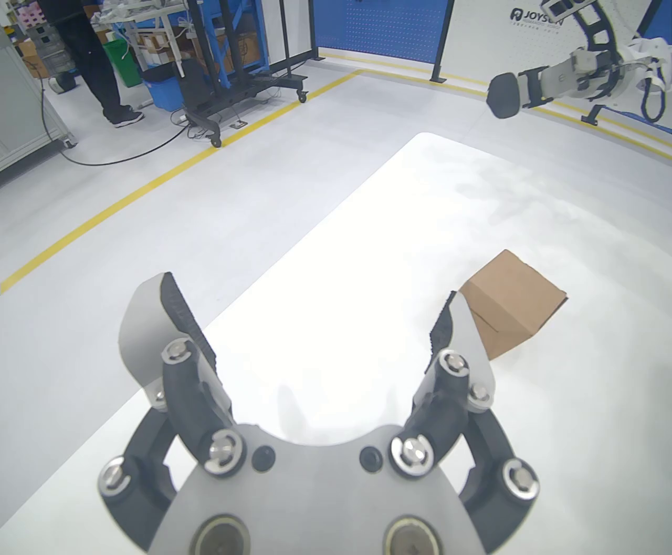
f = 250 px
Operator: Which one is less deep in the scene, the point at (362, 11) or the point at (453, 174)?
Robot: point at (453, 174)
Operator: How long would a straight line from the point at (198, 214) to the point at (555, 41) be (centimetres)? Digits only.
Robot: 294
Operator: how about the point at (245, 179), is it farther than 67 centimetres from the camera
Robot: yes
